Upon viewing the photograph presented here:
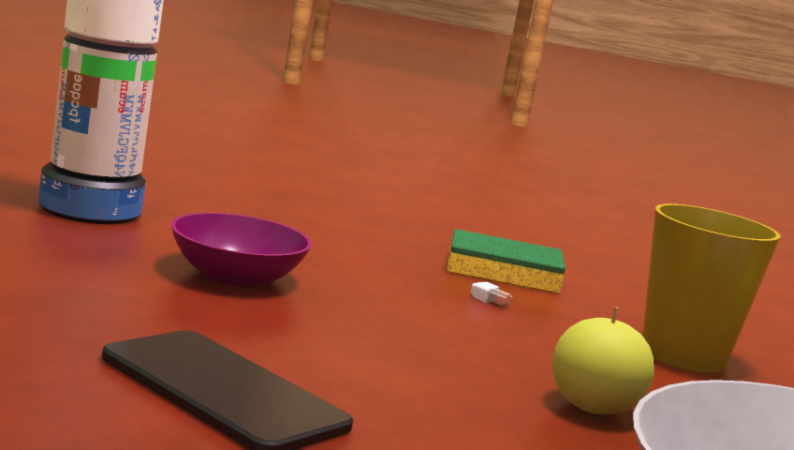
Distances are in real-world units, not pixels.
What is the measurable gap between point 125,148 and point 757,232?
500 mm

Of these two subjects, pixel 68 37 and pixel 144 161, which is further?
pixel 144 161

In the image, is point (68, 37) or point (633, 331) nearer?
point (633, 331)

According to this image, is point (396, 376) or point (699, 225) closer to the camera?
point (396, 376)

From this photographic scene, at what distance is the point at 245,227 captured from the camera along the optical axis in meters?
0.936

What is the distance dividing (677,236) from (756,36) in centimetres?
328.0

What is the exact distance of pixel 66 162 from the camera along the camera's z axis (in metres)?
0.954

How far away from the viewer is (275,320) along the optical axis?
81.8 centimetres

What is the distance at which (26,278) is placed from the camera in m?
0.808

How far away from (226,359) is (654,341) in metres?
0.342

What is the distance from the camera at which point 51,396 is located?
2.089ft

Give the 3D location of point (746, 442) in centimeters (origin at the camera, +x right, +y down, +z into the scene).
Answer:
(21.0, 13.1, 71.4)

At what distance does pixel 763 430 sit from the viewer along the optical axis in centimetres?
71.9

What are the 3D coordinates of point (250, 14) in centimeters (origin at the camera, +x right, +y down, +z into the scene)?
(-36.8, -52.8, 298.6)

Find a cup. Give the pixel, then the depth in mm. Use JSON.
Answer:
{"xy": [702, 283], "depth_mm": 850}

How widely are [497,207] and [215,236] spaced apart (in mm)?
451

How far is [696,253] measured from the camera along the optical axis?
846mm

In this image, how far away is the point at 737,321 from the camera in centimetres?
86.7

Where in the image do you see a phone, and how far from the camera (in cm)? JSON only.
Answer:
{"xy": [227, 391], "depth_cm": 66.4}
